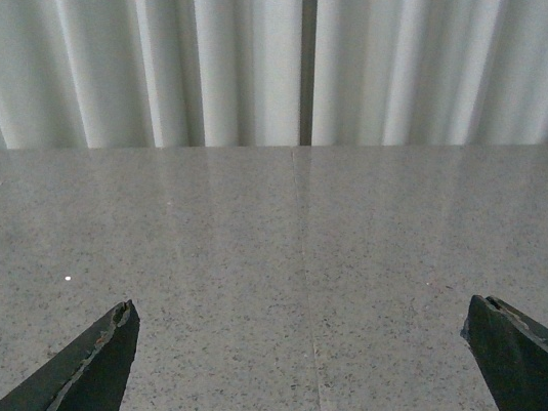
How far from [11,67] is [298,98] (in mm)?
449

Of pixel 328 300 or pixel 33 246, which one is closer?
pixel 328 300

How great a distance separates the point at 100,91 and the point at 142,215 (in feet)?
0.962

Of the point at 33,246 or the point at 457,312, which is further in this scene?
the point at 33,246

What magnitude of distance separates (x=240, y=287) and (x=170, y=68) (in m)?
0.424

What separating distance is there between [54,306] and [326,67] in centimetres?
49.5

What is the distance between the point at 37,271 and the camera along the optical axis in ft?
1.208

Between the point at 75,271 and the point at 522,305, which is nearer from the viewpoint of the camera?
the point at 522,305

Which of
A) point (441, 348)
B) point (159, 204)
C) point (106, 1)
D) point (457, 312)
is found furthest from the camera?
point (106, 1)

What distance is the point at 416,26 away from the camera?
60.1 cm

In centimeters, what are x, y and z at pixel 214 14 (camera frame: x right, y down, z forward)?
(-8.6, -27.5, 59.3)

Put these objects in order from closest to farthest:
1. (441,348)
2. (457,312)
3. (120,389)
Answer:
(120,389) → (441,348) → (457,312)

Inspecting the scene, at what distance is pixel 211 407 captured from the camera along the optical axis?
0.820 feet

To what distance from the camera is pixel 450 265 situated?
384mm

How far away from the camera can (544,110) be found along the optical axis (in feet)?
2.184

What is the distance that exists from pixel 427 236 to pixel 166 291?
0.884ft

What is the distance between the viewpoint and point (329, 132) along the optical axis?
26.68 inches

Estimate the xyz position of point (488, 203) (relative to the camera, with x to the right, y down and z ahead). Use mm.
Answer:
(256, -2, 496)

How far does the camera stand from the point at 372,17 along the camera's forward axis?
61.9cm

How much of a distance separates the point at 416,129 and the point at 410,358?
1.614 ft

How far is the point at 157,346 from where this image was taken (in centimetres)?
29.2

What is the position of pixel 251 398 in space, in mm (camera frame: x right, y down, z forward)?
(-15, 124, 257)

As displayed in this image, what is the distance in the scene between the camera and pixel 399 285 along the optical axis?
0.358 metres
